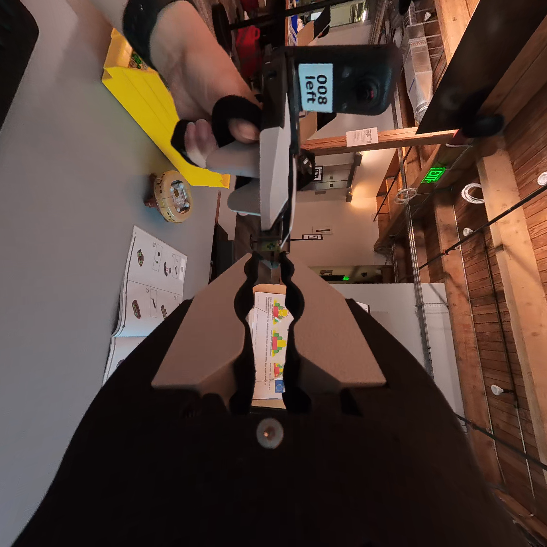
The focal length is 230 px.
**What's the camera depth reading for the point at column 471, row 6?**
Around 357.6 centimetres.

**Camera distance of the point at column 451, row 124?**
Somewhere near 292.8 centimetres.

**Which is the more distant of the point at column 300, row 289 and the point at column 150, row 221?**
The point at column 150, row 221, I'd say.

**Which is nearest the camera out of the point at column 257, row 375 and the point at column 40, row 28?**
The point at column 40, row 28 is nearer.

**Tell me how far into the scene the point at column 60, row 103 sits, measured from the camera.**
About 29.6 centimetres.

